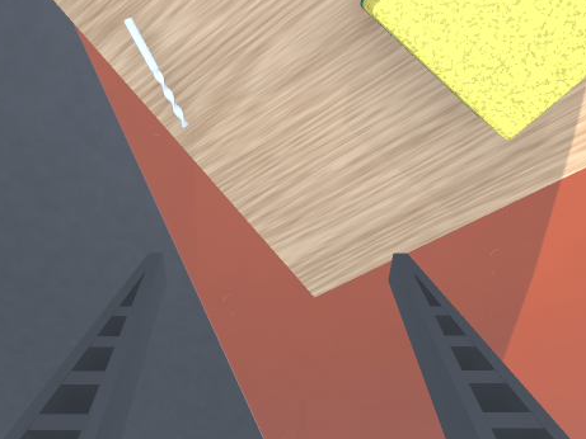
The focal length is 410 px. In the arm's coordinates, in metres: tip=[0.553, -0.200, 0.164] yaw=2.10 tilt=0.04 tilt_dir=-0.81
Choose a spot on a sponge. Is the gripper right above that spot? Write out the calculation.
Sponge: pixel (493, 8)
Spot straight below the gripper: (279, 123)
Error right in the picture ≈ 0.084 m
Error up in the picture ≈ 0.063 m
Picture right, in the arm's axes = (cos(yaw), sin(yaw)) = (cos(2.10), sin(2.10)) = (-0.505, 0.863)
Picture up, in the arm's axes = (-sin(yaw), cos(yaw)) = (-0.863, -0.505)
Move = error right × picture right + error up × picture up = 0.084 × (-0.505, 0.863) + 0.063 × (-0.863, -0.505) = (-0.097, 0.041) m
Goal = tip + move = (0.553, -0.200) + (-0.097, 0.041) = (0.456, -0.159) m
Distance to move = √((-0.097)² + 0.041²) = 0.105 m
Lined up (within 0.02 m)? 0.105 ≥ 0.02, so no
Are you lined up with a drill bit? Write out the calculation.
Drill bit: pixel (154, 67)
Spot straight below the gripper: (279, 123)
Error right in the picture ≈ -0.063 m
Error up in the picture ≈ 0.030 m
Picture right, in the arm's axes = (cos(yaw), sin(yaw)) = (cos(2.10), sin(2.10)) = (-0.505, 0.863)
Picture up, in the arm's axes = (-sin(yaw), cos(yaw)) = (-0.863, -0.505)
Move = error right × picture right + error up × picture up = -0.063 × (-0.505, 0.863) + 0.030 × (-0.863, -0.505) = (0.006, -0.070) m
Goal = tip + move = (0.553, -0.200) + (0.006, -0.070) = (0.559, -0.270) m
Distance to move = √(0.006² + (-0.070)²) = 0.070 m
Lined up (within 0.02 m)? 0.070 ≥ 0.02, so no
